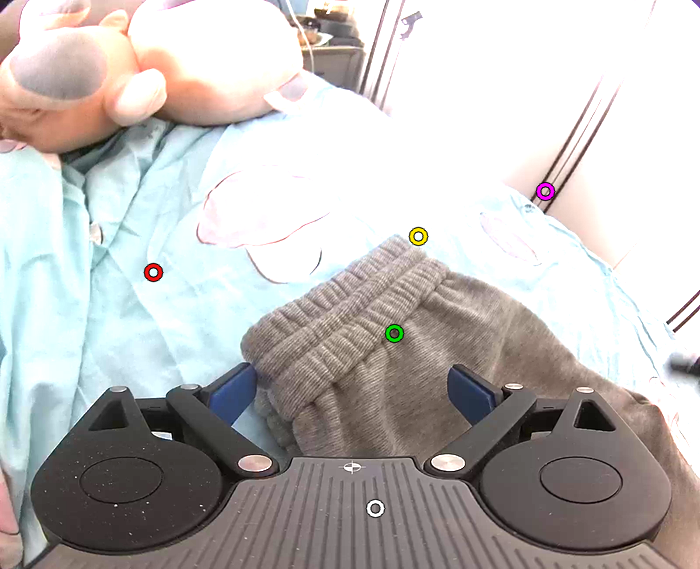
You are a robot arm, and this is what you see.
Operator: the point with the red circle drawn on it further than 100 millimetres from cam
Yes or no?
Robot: yes
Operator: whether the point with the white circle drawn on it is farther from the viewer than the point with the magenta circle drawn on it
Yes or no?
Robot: no
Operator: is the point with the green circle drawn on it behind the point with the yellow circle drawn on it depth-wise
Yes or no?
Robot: no
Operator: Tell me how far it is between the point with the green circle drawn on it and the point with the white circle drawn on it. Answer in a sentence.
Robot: They're about 136 millimetres apart.
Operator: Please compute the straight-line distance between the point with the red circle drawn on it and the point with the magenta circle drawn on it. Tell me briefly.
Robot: Approximately 1264 millimetres.
